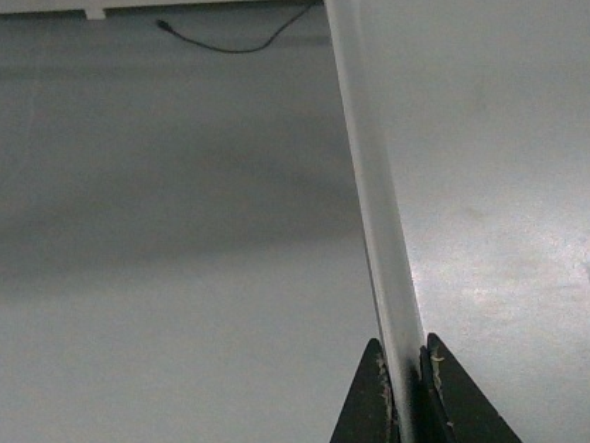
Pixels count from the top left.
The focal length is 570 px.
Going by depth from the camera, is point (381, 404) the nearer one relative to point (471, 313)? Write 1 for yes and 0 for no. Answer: 1
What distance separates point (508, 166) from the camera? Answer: 11.9 centimeters.
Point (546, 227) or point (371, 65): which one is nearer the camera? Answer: Point (546, 227).
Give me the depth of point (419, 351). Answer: 9.8 centimeters.
